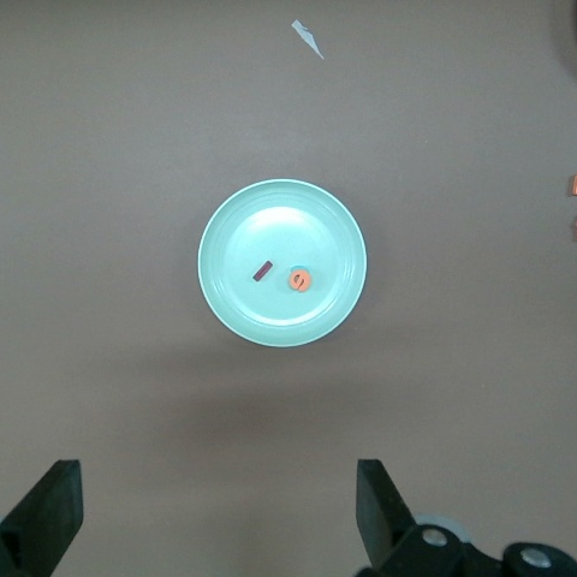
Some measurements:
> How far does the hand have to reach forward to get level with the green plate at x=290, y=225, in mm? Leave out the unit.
405
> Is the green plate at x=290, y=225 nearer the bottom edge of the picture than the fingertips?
no
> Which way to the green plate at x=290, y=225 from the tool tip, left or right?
right
